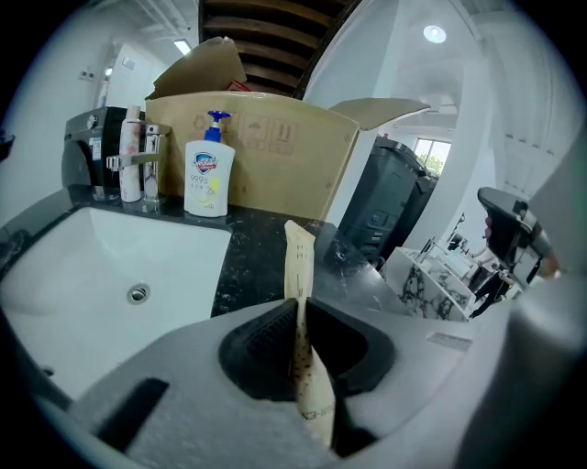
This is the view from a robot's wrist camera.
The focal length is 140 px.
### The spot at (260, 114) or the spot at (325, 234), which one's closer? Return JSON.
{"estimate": "spot at (260, 114)"}

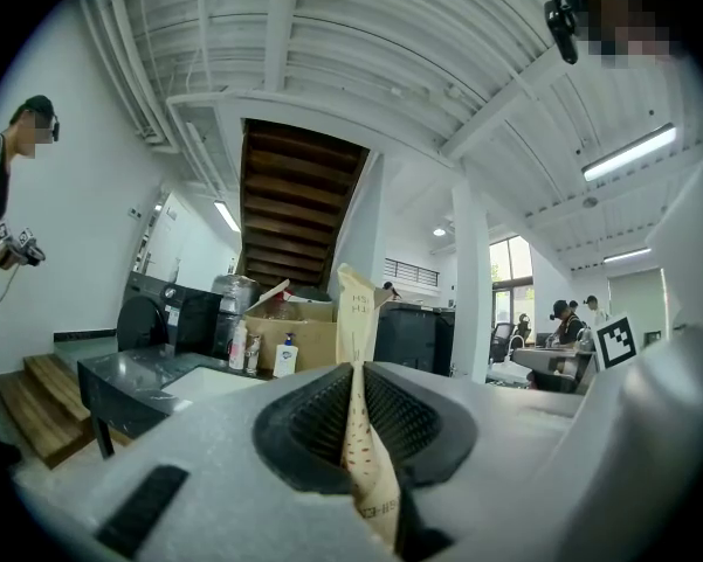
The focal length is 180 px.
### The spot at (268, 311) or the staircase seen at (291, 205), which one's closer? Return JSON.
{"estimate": "spot at (268, 311)"}

